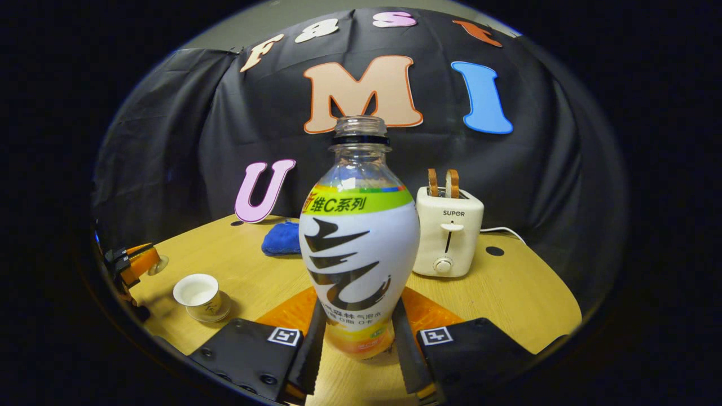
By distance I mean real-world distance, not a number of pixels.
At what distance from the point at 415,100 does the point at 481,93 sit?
22.0cm

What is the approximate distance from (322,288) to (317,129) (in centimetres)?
60.2

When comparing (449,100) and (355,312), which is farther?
(449,100)

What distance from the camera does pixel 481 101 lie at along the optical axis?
35.7 cm

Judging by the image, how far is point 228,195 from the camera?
2.561 feet

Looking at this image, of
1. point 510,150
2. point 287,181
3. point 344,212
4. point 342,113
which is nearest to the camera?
point 344,212

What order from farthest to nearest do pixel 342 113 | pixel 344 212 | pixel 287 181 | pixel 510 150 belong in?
pixel 287 181
pixel 342 113
pixel 510 150
pixel 344 212

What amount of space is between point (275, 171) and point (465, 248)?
0.667 metres

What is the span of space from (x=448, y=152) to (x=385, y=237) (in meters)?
0.503

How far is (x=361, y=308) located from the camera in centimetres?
7.8

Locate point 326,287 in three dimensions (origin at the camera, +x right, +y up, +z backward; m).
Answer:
(-0.017, -0.044, -0.078)

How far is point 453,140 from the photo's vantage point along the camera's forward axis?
17.51 inches

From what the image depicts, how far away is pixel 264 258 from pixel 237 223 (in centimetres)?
39.7

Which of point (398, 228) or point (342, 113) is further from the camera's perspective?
point (342, 113)

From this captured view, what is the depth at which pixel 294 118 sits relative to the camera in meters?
0.550

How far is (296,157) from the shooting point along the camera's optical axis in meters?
0.602

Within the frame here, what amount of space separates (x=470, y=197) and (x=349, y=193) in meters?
0.339

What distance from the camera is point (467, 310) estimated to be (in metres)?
0.213

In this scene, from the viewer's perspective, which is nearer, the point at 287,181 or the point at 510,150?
the point at 510,150

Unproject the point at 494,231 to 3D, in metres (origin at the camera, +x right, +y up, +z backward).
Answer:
(0.469, -0.097, -0.508)

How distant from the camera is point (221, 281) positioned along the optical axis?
0.268m

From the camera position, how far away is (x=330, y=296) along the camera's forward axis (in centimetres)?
8.0

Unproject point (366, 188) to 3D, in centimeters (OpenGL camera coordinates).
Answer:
(0.2, 0.9, -7.5)
